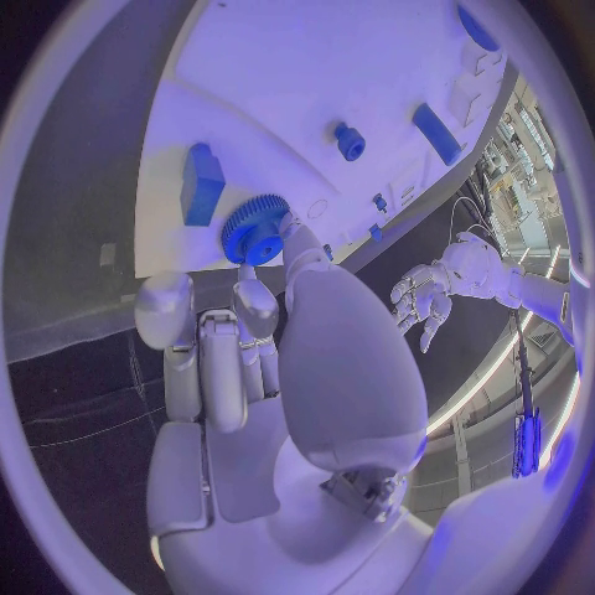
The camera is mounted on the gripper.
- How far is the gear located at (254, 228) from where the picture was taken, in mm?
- roughly 110 mm
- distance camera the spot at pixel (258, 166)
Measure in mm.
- roughly 86 mm
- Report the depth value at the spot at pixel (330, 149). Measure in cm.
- roughly 8.2 cm
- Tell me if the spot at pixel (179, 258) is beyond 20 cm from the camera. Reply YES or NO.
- NO
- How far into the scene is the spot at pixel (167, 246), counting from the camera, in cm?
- roughly 9.7 cm
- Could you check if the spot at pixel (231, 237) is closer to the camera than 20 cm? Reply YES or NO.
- YES
